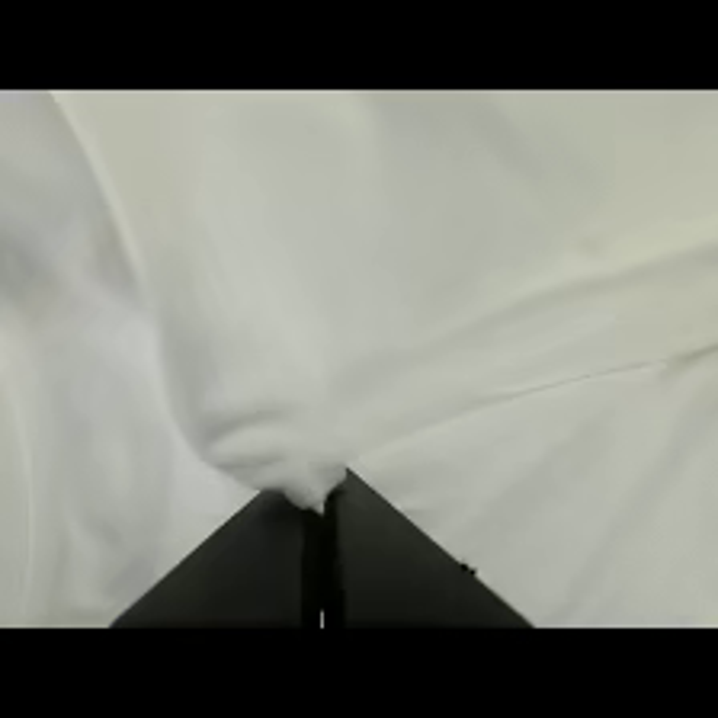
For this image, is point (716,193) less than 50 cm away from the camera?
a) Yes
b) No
a) Yes

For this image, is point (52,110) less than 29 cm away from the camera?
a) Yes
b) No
a) Yes

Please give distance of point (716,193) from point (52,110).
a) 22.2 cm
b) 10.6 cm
a) 22.2 cm

